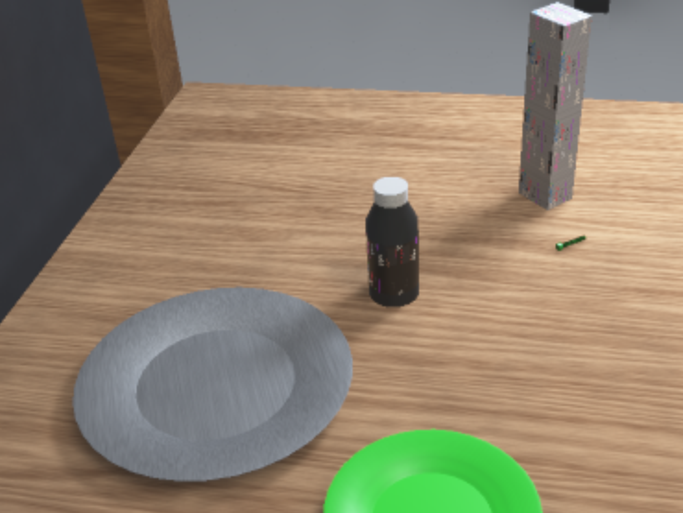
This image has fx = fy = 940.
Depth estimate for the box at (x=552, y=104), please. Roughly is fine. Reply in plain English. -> The distance from the camera to the box at (x=552, y=104) is 91 centimeters.
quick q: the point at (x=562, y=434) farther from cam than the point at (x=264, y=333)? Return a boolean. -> False
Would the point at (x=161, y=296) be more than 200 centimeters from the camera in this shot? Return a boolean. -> False
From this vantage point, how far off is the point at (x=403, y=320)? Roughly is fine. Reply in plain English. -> The camera is separated from the point at (x=403, y=320) by 85 centimeters.
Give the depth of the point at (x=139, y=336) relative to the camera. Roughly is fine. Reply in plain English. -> Looking through the camera, the point at (x=139, y=336) is about 84 centimeters away.
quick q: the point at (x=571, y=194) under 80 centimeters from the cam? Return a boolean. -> False
